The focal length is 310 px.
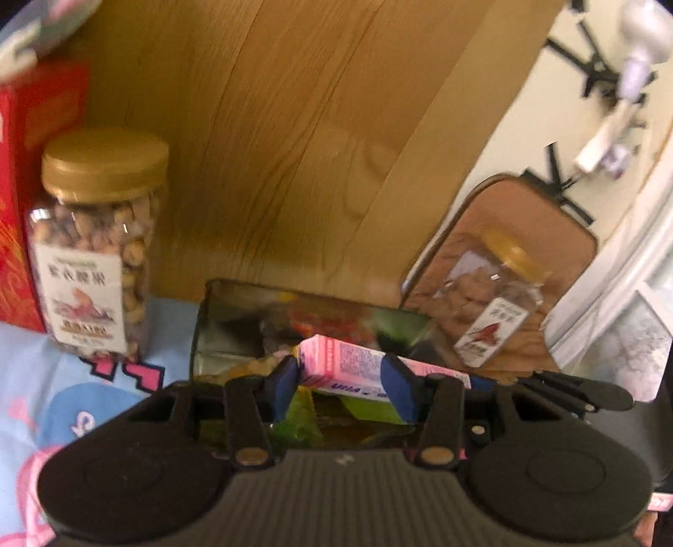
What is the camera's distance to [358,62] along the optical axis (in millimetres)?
216

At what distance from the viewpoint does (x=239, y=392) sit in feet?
0.28

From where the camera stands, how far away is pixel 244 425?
70 millimetres

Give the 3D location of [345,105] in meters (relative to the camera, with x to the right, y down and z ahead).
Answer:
(0.001, -0.163, 0.243)

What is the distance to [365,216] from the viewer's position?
33.1cm

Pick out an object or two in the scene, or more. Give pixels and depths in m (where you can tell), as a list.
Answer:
- long pink snack box [349,366]: 0.143 m
- gold-lidded nut jar [93,253]: 0.136 m
- red gift box [17,211]
- open black box [202,328]: 0.170 m
- wooden board [295,147]: 0.263 m

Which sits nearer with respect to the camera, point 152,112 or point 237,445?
point 237,445

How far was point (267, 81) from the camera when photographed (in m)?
0.21

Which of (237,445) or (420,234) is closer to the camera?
(237,445)

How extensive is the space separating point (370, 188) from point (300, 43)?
16.2cm

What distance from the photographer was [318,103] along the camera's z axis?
0.780 ft

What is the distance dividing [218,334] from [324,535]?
6.00 inches

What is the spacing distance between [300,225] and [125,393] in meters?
0.23

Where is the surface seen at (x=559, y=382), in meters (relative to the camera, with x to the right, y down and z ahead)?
(0.146, 0.063, 0.170)

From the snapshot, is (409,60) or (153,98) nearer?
(153,98)

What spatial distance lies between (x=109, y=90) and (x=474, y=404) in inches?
13.05

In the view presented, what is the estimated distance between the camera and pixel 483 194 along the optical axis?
325 millimetres

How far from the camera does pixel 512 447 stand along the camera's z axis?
0.182 feet
